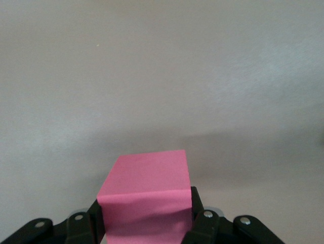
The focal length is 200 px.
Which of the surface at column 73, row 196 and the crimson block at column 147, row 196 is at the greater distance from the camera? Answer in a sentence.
Looking at the surface at column 73, row 196 and the crimson block at column 147, row 196, the one further back is the surface at column 73, row 196.
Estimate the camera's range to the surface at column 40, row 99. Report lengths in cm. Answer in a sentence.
From where the picture was taken, the surface at column 40, row 99 is about 28.1 cm away.
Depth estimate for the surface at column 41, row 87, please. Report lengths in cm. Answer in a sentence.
The camera depth at the surface at column 41, row 87 is 28.0 cm.
